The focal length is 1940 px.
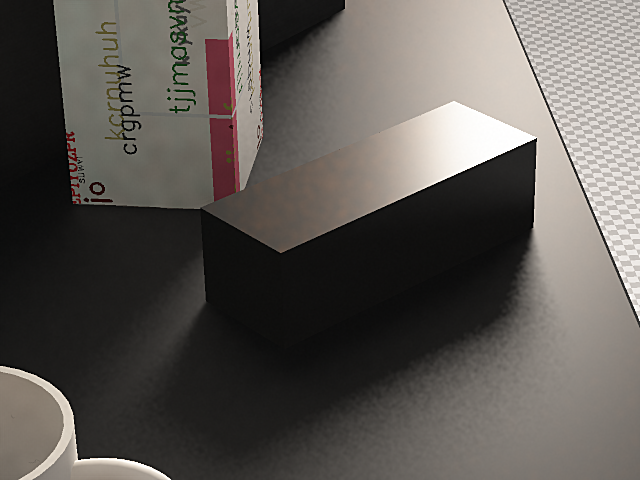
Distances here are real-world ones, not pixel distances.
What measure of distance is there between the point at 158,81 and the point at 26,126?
8.5 centimetres

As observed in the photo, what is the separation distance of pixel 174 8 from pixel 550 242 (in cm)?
18.6

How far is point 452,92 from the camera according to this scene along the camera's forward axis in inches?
37.40

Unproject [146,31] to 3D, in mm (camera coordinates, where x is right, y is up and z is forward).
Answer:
(-73, 87, 811)

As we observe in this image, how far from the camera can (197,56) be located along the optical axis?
32.03 inches

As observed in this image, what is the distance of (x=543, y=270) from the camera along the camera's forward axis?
0.799 meters

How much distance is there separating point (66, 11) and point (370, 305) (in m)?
0.179

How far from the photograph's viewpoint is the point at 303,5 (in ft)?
3.326

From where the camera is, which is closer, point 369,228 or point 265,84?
point 369,228

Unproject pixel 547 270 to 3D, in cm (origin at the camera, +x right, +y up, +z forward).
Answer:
(9.4, -1.3, 79.9)

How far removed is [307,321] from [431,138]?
0.107 m

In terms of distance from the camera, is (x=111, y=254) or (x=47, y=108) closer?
(x=111, y=254)

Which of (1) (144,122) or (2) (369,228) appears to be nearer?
(2) (369,228)

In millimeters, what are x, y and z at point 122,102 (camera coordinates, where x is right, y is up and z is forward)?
(-85, 59, 829)

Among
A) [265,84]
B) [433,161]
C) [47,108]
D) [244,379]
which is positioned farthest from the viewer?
[265,84]

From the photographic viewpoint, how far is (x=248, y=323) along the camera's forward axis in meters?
0.765

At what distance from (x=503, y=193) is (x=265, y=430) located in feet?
0.548

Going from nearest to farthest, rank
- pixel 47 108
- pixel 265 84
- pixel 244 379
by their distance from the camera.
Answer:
1. pixel 244 379
2. pixel 47 108
3. pixel 265 84

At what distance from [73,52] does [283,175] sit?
0.110 m

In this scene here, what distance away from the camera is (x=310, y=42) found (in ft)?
3.302

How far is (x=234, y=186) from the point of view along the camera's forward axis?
84.2 cm

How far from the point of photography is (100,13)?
2.656ft

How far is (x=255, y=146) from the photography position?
0.890m
